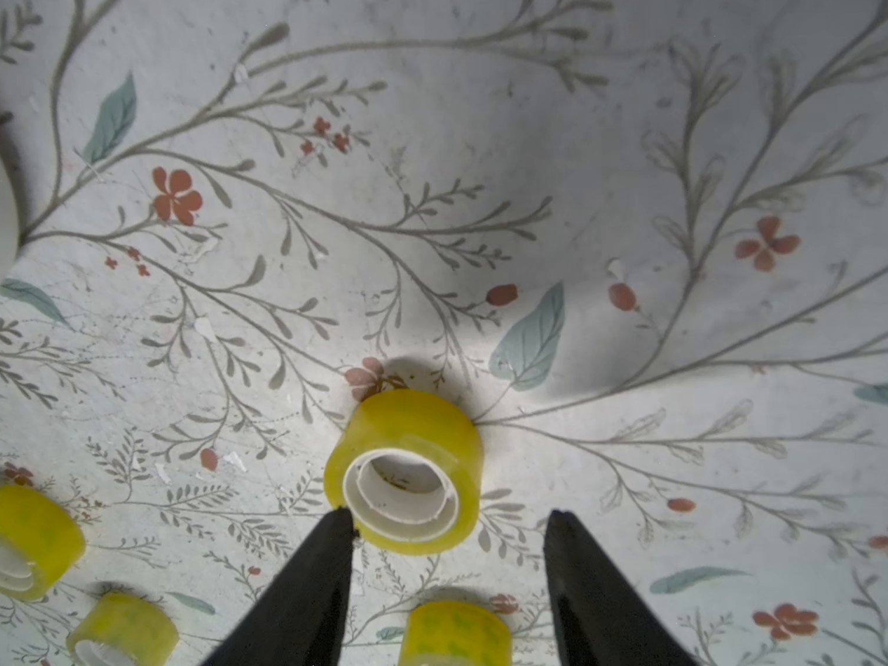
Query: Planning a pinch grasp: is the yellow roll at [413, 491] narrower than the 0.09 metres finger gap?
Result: Yes
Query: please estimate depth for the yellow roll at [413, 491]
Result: Around 14.4 centimetres
